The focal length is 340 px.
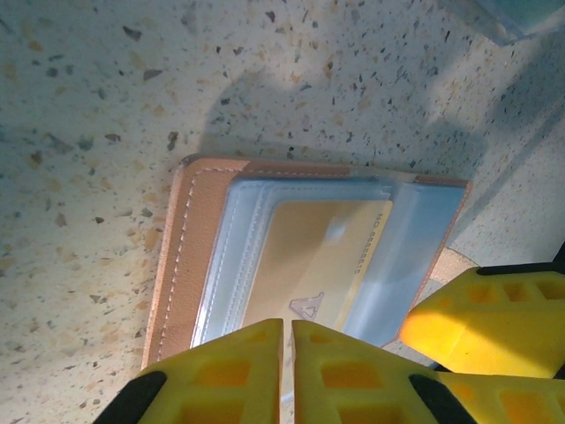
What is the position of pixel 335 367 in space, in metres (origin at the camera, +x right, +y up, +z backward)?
(0.011, -0.032, -0.069)

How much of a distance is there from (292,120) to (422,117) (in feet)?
0.21

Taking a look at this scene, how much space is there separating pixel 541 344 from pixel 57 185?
150 mm

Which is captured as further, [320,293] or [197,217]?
[320,293]

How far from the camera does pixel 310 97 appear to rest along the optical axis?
94 millimetres

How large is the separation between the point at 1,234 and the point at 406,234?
132 millimetres

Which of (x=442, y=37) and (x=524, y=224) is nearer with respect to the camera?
(x=442, y=37)

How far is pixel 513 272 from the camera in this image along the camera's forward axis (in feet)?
0.43

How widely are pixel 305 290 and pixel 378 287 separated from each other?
0.163 feet

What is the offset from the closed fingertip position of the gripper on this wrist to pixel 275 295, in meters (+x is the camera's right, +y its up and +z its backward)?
(-0.003, 0.008, -0.013)

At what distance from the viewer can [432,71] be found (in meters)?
0.12

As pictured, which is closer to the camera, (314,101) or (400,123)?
(314,101)

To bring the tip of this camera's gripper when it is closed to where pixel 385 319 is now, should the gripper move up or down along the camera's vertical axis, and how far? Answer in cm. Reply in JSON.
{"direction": "down", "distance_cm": 2.1}

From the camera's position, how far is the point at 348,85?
10.1 cm

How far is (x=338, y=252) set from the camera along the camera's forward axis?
116 millimetres

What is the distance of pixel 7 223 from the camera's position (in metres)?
0.06

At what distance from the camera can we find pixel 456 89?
0.14 meters

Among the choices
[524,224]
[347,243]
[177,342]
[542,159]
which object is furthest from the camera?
[524,224]

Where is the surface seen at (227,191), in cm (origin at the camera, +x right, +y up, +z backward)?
(-1.3, 0.5, -8.1)

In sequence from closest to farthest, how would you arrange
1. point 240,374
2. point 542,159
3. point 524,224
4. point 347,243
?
point 240,374, point 347,243, point 542,159, point 524,224

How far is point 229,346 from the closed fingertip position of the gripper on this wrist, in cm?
2.4

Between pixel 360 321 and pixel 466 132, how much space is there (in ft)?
0.33

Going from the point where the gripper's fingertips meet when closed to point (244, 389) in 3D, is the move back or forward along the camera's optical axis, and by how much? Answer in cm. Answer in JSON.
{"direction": "back", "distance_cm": 3.4}

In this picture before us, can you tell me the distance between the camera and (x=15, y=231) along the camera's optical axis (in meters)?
0.07

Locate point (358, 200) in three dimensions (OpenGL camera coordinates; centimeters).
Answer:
(2.4, 0.4, -11.0)

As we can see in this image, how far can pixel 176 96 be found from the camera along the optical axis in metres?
0.07
